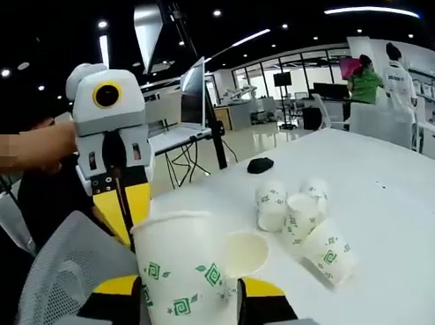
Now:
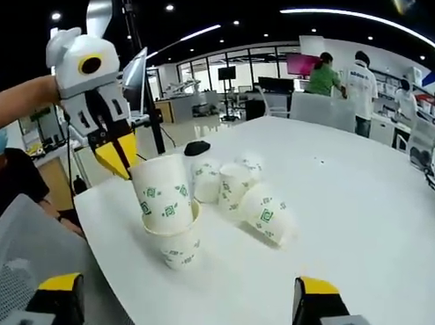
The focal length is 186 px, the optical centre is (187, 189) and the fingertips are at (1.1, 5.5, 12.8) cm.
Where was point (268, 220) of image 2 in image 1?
[330, 262]
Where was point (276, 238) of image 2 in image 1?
[335, 280]
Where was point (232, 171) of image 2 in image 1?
[300, 205]
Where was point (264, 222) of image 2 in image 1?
[326, 263]
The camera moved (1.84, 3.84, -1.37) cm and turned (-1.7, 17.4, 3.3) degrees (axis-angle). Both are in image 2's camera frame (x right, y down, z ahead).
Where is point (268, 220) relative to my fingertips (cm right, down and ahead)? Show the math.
In image 1: (330, 262)
Lens distortion: too large to triangulate
Depth ≈ 25.1 cm
Right of the camera ≈ 11.8 cm
Down from the camera ≈ 4.5 cm
From the fingertips = (right, down, depth) - fingertips = (11.8, 4.5, 25.1) - (1.1, 5.5, 12.8) = (10.7, -1.0, 12.3) cm
Would closing now pinch that exact spot? no
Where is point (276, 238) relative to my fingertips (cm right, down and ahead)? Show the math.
In image 1: (335, 280)
Lens distortion: too large to triangulate
Depth ≈ 24.4 cm
Right of the camera ≈ 13.2 cm
Down from the camera ≈ 7.2 cm
From the fingertips = (right, down, depth) - fingertips = (13.2, 7.2, 24.4) - (1.1, 5.5, 12.8) = (12.1, 1.7, 11.6) cm
Would closing now pinch that exact spot? no
